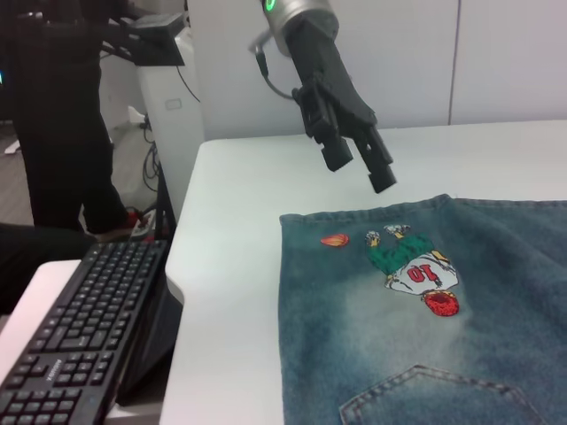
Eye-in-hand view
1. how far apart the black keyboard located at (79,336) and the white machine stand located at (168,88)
39.5 inches
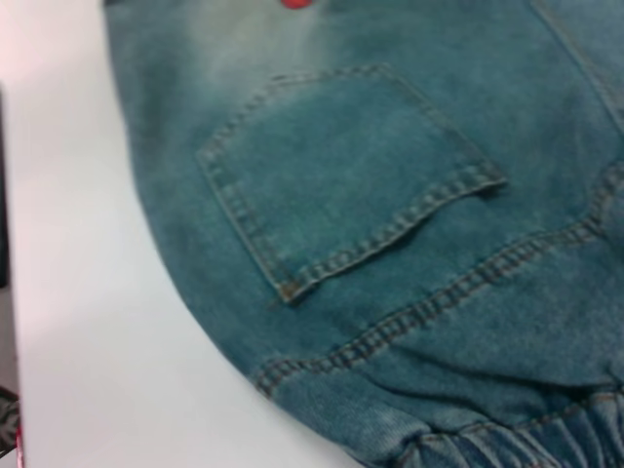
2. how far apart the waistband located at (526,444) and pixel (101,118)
12.7 inches
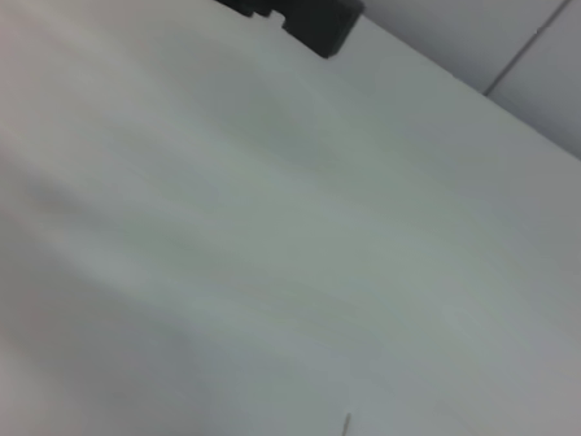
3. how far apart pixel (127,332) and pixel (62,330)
1.0 inches
